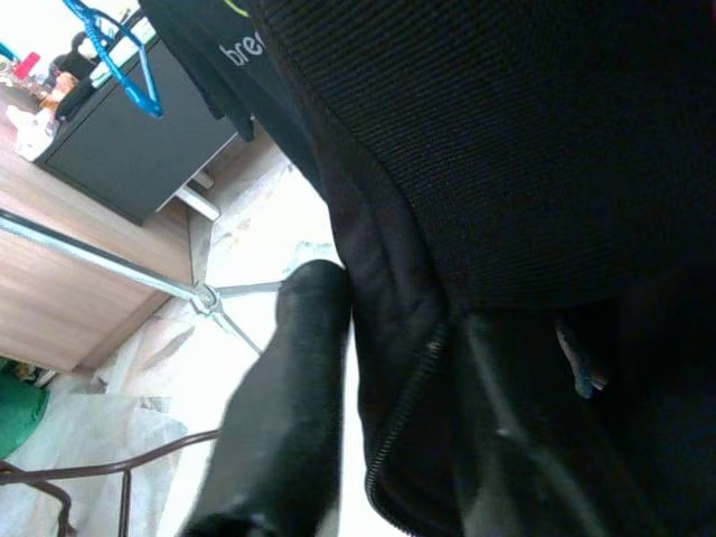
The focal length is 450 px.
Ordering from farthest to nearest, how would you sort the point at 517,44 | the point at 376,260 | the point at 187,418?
the point at 187,418 > the point at 376,260 > the point at 517,44

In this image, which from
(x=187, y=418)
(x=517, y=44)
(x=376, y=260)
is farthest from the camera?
(x=187, y=418)

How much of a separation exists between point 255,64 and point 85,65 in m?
0.981

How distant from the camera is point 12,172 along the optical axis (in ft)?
3.838

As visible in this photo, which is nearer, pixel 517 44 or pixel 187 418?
pixel 517 44

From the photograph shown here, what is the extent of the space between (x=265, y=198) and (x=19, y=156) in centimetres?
66.8

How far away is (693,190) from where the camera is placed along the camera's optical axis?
6.2 centimetres

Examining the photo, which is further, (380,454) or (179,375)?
(179,375)

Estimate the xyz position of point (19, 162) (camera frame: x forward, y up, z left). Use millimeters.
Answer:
(1198, 289, 921)

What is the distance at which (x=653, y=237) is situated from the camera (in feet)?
0.219

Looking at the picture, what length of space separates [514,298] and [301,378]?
0.121ft

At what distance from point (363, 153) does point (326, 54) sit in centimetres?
1.6

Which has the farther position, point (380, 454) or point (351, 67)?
point (380, 454)

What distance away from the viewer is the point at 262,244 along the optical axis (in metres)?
1.299

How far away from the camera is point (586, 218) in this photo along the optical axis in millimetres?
66

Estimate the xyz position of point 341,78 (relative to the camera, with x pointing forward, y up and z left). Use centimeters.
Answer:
(6.5, 2.8, 0.3)

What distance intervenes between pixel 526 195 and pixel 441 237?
15 mm

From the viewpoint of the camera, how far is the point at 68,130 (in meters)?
1.184

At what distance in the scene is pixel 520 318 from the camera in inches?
2.80

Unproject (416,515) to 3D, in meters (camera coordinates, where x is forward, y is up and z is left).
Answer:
(0.095, -0.053, -0.012)

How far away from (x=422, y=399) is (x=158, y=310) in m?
1.558

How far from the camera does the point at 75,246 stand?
72.8 cm

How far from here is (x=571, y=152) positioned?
0.062m
